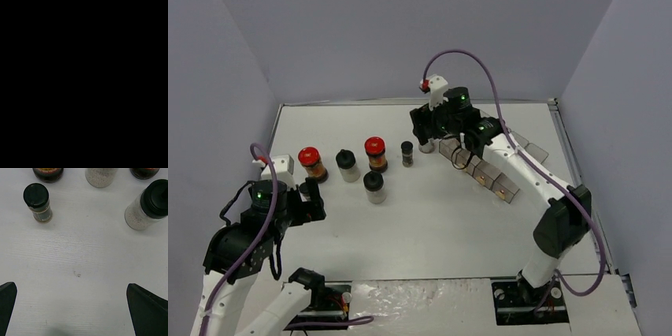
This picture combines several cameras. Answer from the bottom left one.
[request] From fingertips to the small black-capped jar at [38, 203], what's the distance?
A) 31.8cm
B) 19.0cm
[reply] B)
